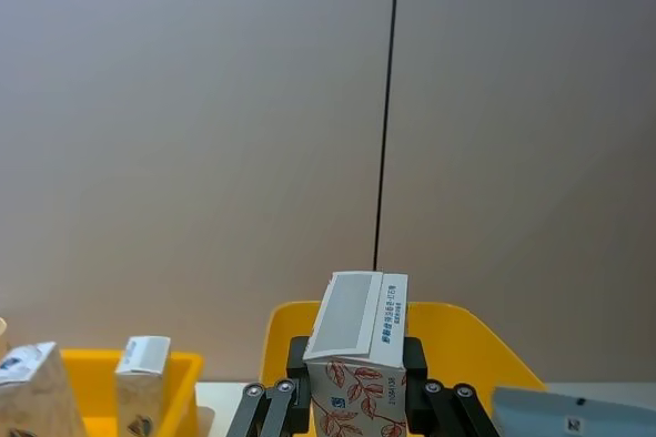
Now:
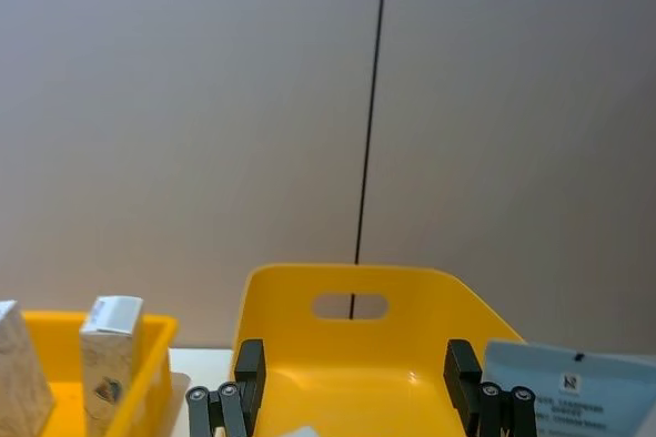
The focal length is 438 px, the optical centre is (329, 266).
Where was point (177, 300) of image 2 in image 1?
[202, 335]
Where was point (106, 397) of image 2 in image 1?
[137, 433]
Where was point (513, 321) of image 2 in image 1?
[530, 351]
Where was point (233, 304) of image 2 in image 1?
[255, 339]
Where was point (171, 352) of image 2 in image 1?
[198, 386]
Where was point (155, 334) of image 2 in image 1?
[183, 371]
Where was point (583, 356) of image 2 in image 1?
[584, 401]
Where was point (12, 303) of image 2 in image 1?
[53, 345]
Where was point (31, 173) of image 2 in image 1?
[69, 221]
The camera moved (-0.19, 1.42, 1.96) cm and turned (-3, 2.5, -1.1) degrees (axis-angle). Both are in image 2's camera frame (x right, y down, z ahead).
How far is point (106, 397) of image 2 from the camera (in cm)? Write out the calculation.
Same point in image 1: (137, 433)
Lens distortion: small
Without the rotation = (137, 433) rotated by (3, -2.5, 1.1) degrees = (115, 406)
Parallax in x = 115 - 106 = 9 px, too small to triangulate
Estimated depth ≈ 32.7 cm
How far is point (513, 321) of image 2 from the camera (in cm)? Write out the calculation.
Same point in image 1: (530, 351)
Lens distortion: small
Without the rotation = (530, 351) rotated by (3, -2.5, 1.1) degrees = (504, 330)
Parallax in x = 504 - 513 = -9 px, too small to triangulate
Estimated depth ≈ 51.9 cm
